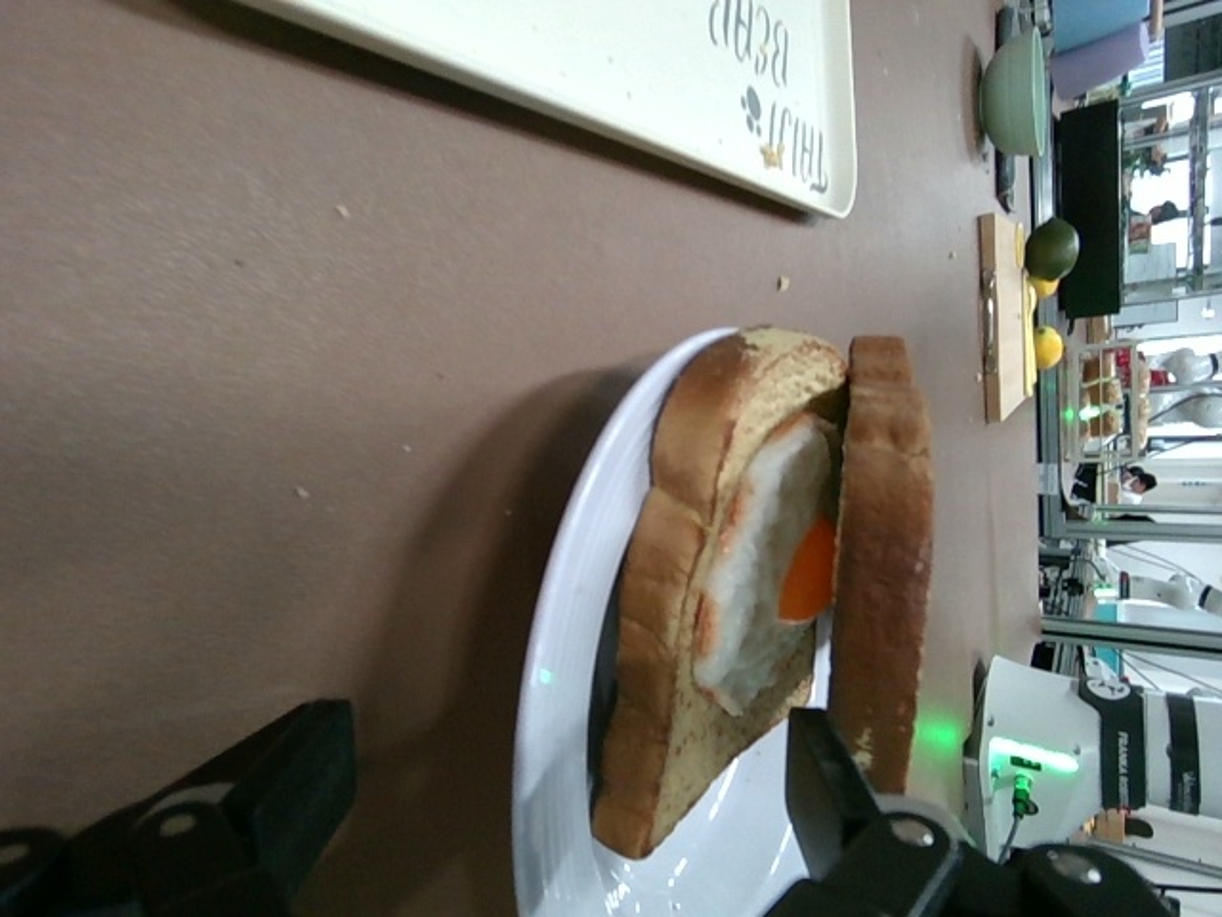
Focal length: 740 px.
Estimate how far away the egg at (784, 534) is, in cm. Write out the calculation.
Actual size ~ 8.5 cm
Endpoints: (726, 710), (820, 427)
Apparent size = sqrt((820 - 726)**2 + (710 - 427)**2) = 298 px
Depth = focal length * actual size / apparent size = 740 * 8.5 / 298 = 21.1 cm
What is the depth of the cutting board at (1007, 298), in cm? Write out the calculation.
Actual size ~ 24.2 cm
Endpoints: (1005, 216), (1010, 413)
Apparent size = sqrt((1010 - 1005)**2 + (413 - 216)**2) = 197 px
Depth = focal length * actual size / apparent size = 740 * 24.2 / 197 = 90.9 cm
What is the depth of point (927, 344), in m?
0.602
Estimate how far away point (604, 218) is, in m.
0.226
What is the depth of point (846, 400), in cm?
23.8
